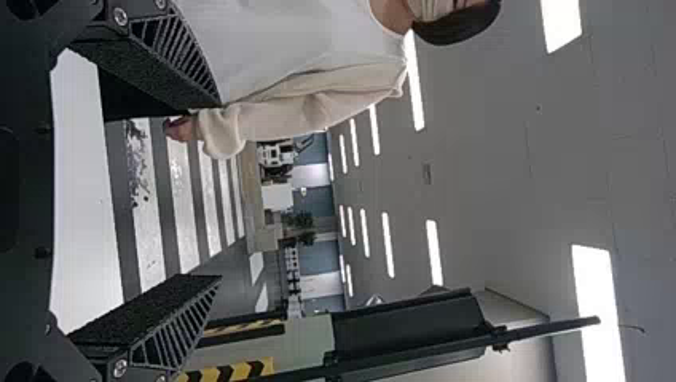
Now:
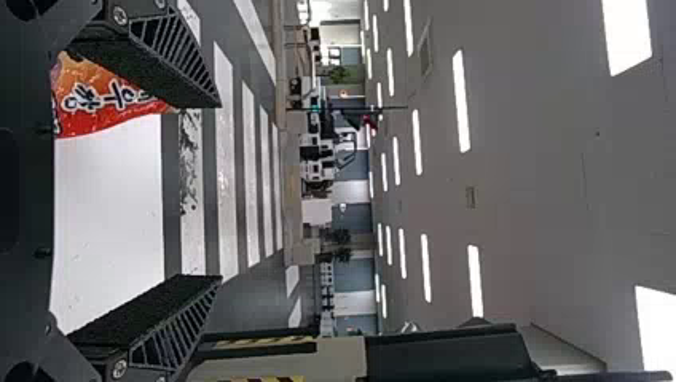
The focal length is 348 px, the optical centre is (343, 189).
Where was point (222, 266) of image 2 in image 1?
[182, 257]
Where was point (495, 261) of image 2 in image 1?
[451, 233]
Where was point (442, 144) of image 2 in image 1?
[398, 123]
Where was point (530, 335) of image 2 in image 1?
[484, 298]
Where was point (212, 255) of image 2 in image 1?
[171, 247]
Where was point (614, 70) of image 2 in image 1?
[550, 49]
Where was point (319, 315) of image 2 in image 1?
[286, 300]
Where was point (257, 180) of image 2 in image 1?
[213, 168]
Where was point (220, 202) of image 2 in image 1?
[175, 192]
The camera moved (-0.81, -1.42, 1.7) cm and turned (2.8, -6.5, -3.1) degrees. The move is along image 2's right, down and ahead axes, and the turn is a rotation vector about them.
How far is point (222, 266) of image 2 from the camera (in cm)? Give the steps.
In image 1: (182, 257)
Lens distortion: small
Without the rotation = (182, 257) rotated by (-2.8, 6.5, 3.1) degrees = (223, 264)
Parallax in y = 264 − 266 = -2 px, too small to triangulate
Estimated depth ≈ 313.8 cm
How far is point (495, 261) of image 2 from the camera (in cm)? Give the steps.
In image 1: (451, 233)
Lens distortion: small
Without the rotation = (451, 233) rotated by (-2.8, 6.5, 3.1) degrees = (494, 260)
Parallax in x = 494 − 495 = -1 px, too small to triangulate
Estimated depth ≈ 361.8 cm
